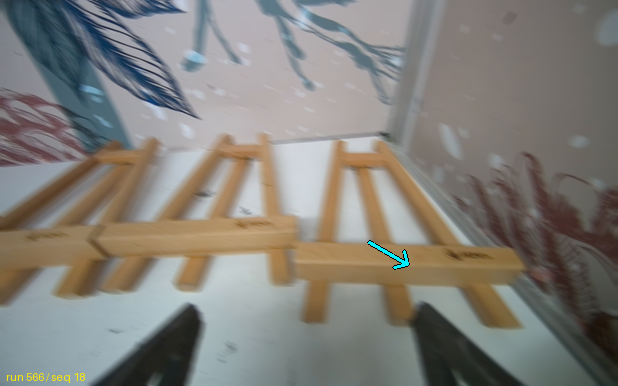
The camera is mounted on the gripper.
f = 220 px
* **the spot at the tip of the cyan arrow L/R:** right
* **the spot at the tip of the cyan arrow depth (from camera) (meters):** 0.18
